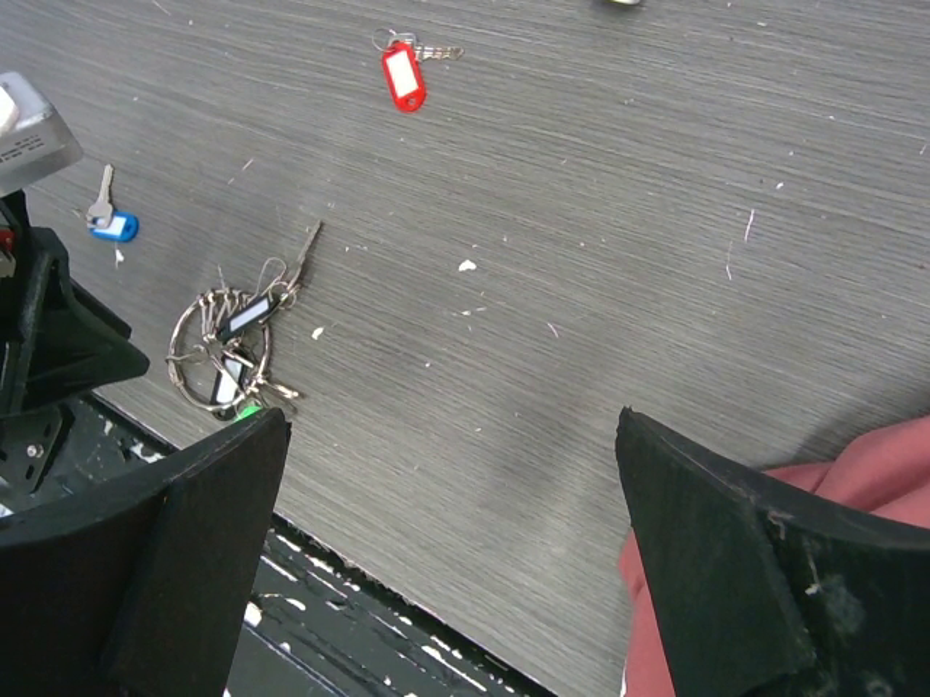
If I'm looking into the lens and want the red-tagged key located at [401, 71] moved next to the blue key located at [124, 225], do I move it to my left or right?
right
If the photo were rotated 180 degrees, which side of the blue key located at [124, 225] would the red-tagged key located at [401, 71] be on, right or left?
left
